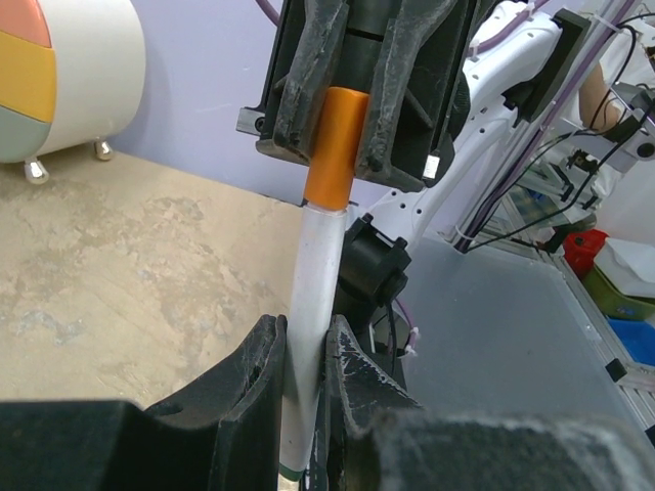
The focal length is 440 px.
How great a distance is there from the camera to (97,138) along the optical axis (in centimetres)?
62.8

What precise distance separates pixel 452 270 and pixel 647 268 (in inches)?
84.08

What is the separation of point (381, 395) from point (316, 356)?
4.7cm

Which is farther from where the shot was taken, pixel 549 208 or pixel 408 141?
pixel 549 208

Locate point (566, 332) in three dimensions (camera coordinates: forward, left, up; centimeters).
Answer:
(75.0, -41.2, -15.1)

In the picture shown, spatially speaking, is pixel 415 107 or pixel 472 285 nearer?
pixel 415 107

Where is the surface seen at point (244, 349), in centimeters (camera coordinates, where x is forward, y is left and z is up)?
(10.6, 2.0, -2.5)

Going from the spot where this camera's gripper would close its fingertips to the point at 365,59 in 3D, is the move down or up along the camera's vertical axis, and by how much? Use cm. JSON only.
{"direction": "up", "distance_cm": 7.2}

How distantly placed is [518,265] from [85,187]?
77.4cm

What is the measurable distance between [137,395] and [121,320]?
0.091 m

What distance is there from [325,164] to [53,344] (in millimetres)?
423

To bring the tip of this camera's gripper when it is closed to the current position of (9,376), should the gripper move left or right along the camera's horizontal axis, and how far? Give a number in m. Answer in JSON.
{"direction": "left", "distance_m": 0.273}

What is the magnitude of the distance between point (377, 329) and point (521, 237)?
22.36 inches

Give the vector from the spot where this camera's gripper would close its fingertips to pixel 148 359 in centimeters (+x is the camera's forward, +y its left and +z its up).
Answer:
(29.5, 17.4, -9.0)

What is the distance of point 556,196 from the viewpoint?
125.2cm

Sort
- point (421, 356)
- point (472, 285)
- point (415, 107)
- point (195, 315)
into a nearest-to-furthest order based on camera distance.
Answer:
point (415, 107) < point (195, 315) < point (421, 356) < point (472, 285)

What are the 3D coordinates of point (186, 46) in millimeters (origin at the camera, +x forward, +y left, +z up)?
(659, 210, 297)

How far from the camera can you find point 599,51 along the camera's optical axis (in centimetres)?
62.2

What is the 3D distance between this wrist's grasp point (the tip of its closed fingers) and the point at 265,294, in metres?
0.434

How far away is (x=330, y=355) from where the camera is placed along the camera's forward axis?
0.342ft

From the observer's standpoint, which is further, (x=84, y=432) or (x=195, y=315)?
(x=195, y=315)

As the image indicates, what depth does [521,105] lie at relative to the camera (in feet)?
1.474

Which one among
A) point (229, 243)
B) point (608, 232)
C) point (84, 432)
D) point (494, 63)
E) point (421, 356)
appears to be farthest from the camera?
point (608, 232)

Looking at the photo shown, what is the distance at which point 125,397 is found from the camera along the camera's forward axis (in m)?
0.406

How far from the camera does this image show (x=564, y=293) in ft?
2.810

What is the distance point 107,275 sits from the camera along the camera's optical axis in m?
0.504

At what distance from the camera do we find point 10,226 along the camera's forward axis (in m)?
0.507
